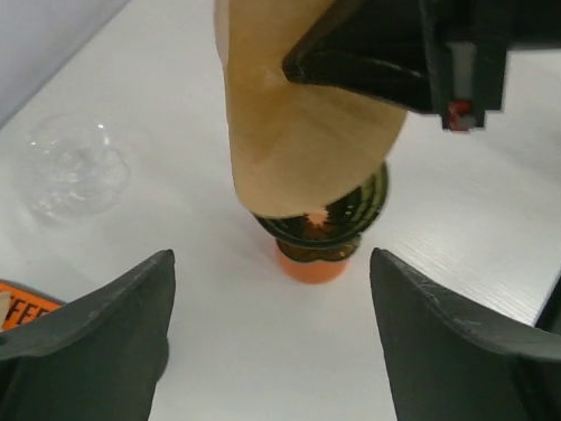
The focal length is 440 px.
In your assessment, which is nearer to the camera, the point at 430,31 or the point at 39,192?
the point at 430,31

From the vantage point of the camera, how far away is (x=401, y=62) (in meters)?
0.179

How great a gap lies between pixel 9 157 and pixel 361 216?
0.514m

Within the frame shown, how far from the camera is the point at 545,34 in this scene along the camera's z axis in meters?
0.131

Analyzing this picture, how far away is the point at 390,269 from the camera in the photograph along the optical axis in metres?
0.129

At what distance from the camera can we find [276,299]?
0.494 meters

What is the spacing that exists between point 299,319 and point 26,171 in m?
0.412

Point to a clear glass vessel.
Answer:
[72, 166]

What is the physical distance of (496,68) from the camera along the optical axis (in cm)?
14.4

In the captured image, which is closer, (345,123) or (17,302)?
(345,123)

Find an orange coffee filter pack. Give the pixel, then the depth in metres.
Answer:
(24,305), 0.457 metres

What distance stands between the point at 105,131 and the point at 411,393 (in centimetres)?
57.5

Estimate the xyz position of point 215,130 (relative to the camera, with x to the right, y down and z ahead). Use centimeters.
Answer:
(-8.6, -10.6, 57.9)

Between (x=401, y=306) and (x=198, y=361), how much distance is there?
0.404 m

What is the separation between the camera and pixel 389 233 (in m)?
0.510

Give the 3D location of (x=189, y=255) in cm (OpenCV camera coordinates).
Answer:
(-10.8, 5.4, 52.0)

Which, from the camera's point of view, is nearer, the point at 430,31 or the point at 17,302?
the point at 430,31

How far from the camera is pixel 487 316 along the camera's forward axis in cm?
8.9

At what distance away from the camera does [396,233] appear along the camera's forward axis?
1.672 ft
